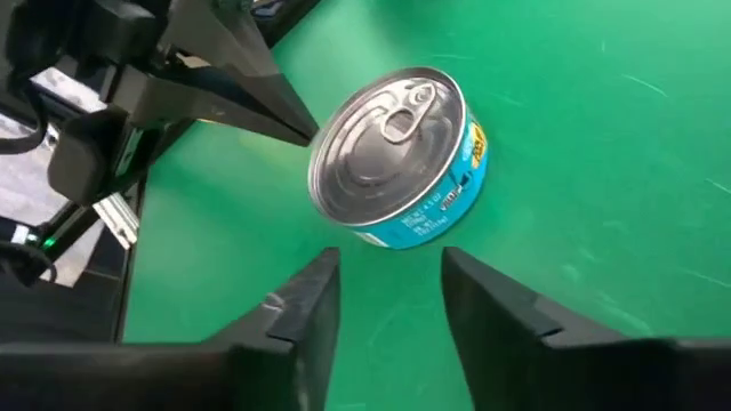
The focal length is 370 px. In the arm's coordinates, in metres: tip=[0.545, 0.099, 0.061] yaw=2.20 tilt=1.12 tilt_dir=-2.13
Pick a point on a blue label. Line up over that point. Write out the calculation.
Blue label: at (439, 212)
Going straight down, the gripper lands at: (476, 317)
Gap right in the picture ≈ -0.001 m
Gap up in the picture ≈ 0.039 m
Picture right, in the arm's axes = (cos(yaw), sin(yaw)) = (cos(2.20), sin(2.20)) = (-0.589, 0.808)
Picture up, in the arm's axes = (-sin(yaw), cos(yaw)) = (-0.808, -0.589)
Move = gap right × picture right + gap up × picture up = -0.001 × (-0.589, 0.808) + 0.039 × (-0.808, -0.589) = (-0.031, -0.024) m
New position = tip + move = (0.545, 0.099) + (-0.031, -0.024) = (0.514, 0.075) m
Distance to move = √((-0.031)² + (-0.024)²) = 0.039 m
Lined up already (within 0.02 m)? 0.039 ≥ 0.02, so no
